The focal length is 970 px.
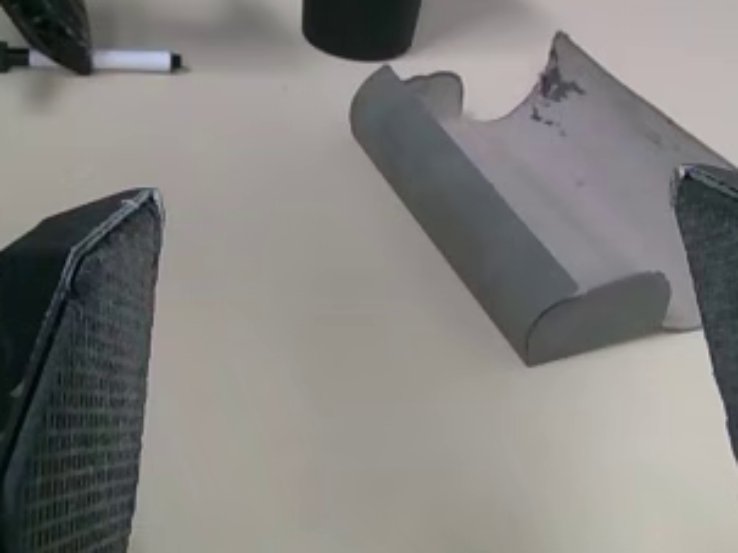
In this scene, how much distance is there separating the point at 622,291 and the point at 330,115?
6.78 inches

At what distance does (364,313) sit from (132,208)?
0.792ft

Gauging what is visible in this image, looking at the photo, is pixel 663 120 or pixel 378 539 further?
pixel 663 120

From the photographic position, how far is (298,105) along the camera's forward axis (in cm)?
43.6

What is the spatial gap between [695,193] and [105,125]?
0.339 meters

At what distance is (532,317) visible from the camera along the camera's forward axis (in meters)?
0.312

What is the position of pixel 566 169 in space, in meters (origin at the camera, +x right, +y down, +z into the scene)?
(0.086, -0.047, 0.419)

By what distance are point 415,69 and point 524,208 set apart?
0.127 m

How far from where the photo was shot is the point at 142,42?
0.463 metres

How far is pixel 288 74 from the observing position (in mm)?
458

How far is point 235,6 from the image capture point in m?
0.511

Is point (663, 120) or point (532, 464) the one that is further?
point (663, 120)

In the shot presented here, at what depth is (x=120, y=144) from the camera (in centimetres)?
39.2

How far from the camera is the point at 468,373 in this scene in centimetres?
31.7

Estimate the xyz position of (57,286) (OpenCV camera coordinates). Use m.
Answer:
(-0.023, 0.001, 0.072)

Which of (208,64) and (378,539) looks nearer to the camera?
(378,539)

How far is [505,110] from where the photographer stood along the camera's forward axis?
46.0 cm

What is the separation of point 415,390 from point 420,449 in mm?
24

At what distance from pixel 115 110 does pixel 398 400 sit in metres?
0.194

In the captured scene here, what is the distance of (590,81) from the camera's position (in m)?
0.418

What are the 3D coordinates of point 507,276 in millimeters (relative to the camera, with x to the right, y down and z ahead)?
(46, -1, 325)
